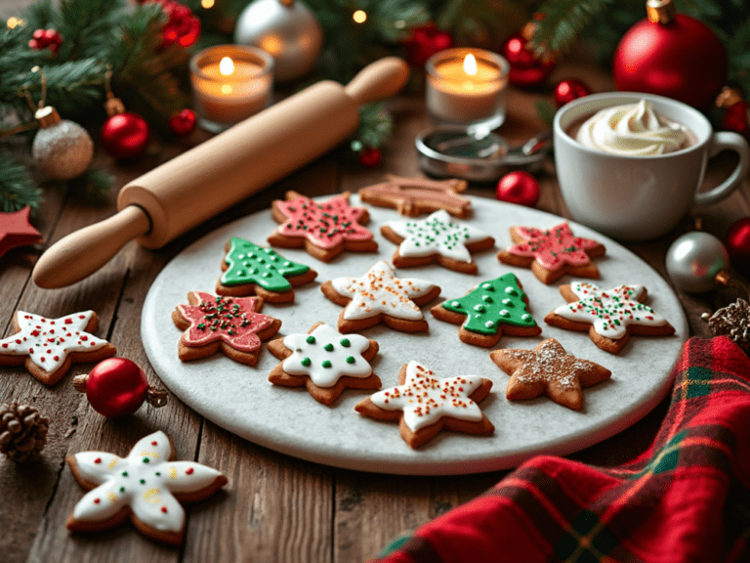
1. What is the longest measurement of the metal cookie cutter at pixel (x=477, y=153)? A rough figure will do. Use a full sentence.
The span of the metal cookie cutter at pixel (x=477, y=153) along its longest direction is 111 millimeters.
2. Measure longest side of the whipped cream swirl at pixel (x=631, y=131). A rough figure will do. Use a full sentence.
End to end, the whipped cream swirl at pixel (x=631, y=131) spans about 78 millimeters.
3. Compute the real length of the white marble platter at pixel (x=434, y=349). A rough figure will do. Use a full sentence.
End to end, the white marble platter at pixel (x=434, y=349) spans about 320 millimeters.
